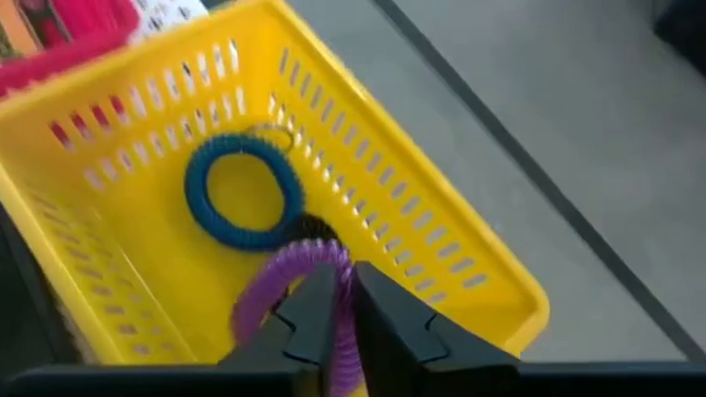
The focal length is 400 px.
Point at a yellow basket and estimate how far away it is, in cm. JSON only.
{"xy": [437, 244], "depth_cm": 14.9}
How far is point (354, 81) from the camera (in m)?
0.147
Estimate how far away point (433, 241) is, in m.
0.151
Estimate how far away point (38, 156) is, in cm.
13.0
